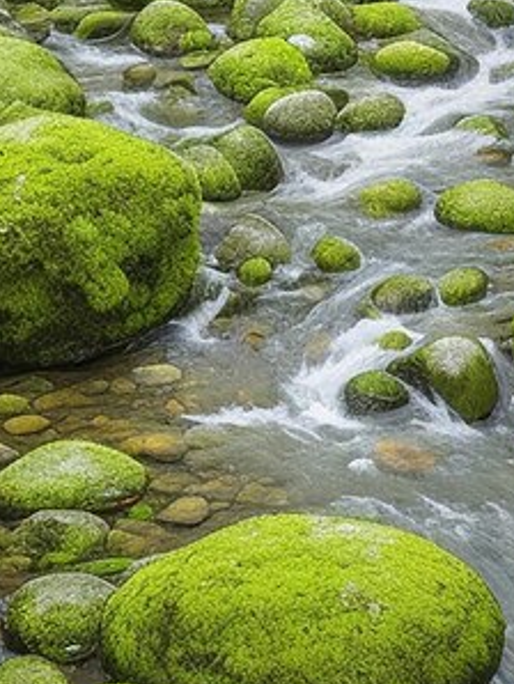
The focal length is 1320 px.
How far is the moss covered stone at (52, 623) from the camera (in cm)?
401.2
